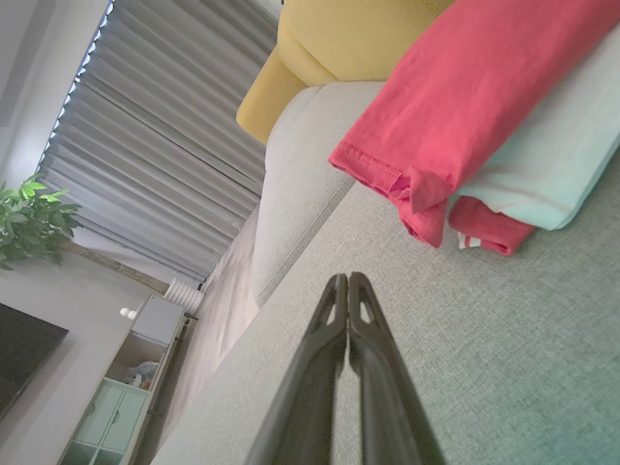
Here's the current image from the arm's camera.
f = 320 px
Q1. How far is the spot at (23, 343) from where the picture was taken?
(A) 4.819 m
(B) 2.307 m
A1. (B) 2.307 m

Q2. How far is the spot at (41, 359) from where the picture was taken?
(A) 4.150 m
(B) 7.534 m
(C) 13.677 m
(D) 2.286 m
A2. (D) 2.286 m

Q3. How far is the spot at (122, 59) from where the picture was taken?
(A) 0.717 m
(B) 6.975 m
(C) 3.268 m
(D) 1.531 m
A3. (C) 3.268 m

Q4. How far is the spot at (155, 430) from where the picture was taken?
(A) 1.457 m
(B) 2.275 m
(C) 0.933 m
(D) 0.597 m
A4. (B) 2.275 m

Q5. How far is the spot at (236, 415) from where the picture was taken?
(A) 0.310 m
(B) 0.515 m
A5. (A) 0.310 m

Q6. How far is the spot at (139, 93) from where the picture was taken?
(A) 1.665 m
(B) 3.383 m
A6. (B) 3.383 m

